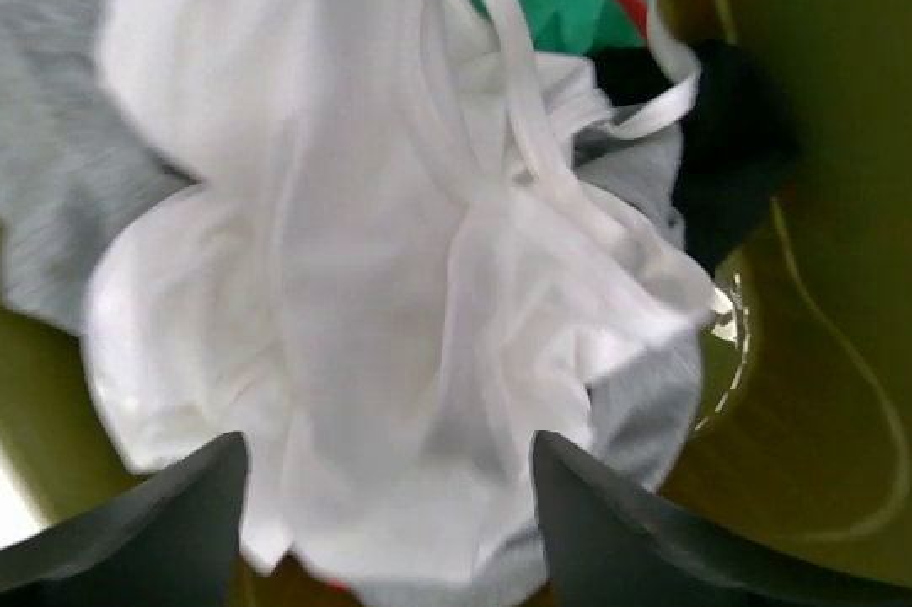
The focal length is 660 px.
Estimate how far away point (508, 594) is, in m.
0.225
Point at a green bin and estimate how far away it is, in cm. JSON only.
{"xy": [804, 459], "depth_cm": 24.6}
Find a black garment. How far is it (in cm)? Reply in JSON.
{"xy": [740, 147], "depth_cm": 22.1}
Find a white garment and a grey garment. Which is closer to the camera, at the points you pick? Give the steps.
White garment: pixel (388, 294), depth ≈ 16.6 cm
Grey garment: pixel (41, 147), depth ≈ 19.0 cm
Depths: 16.6 < 19.0
Closer to the camera: white garment
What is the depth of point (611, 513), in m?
0.096
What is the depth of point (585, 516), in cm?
10.7
